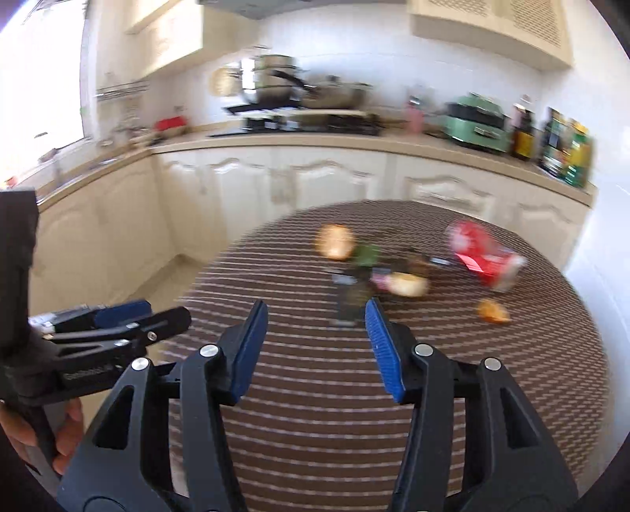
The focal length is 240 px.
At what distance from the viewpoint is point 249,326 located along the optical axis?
0.091 meters

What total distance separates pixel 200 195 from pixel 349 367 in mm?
1125

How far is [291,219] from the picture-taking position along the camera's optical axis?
41.3cm

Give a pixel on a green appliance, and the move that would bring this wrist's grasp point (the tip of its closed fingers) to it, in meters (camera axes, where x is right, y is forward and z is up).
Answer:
[477, 126], offset (0.536, 0.488, 0.428)

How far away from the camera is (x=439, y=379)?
2.28 inches

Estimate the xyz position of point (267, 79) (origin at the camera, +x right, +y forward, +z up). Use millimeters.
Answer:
(-225, 908, 741)

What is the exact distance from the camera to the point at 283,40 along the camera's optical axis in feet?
3.387

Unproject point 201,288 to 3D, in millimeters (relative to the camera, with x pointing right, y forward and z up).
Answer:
(-137, 264, -55)

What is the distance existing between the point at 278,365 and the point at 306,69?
1395mm

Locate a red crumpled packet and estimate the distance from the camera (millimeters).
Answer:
(484, 256), 230 millimeters

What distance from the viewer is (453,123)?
706mm

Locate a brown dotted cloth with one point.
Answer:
(315, 414)

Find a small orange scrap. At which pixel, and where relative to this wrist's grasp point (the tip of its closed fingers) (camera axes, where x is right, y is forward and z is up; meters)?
(492,311), offset (0.189, 0.076, -0.038)

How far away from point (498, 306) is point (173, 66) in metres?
1.959

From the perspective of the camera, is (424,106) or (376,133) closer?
(376,133)

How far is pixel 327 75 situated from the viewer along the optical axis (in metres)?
1.078

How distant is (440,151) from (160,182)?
136.5cm

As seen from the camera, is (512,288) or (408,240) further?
(408,240)

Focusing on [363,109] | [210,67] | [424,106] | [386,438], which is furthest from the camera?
[210,67]

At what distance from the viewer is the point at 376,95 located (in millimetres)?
1048

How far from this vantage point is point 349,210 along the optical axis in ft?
1.419
